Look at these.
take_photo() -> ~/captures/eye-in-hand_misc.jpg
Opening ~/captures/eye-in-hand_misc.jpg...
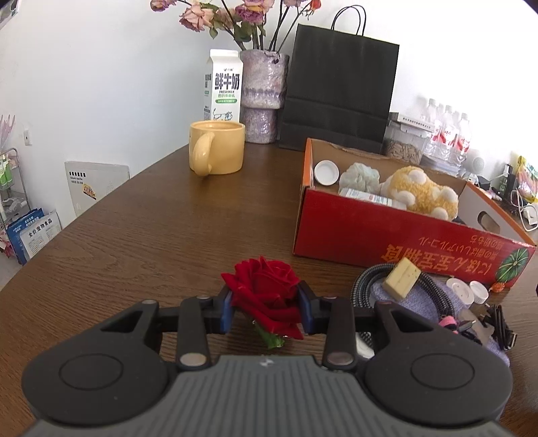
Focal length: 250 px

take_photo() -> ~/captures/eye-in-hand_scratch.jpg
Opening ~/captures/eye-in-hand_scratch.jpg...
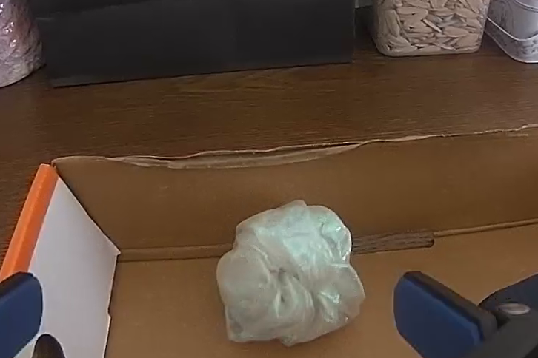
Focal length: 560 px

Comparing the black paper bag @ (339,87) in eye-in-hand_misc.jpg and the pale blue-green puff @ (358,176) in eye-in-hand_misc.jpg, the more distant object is the black paper bag.
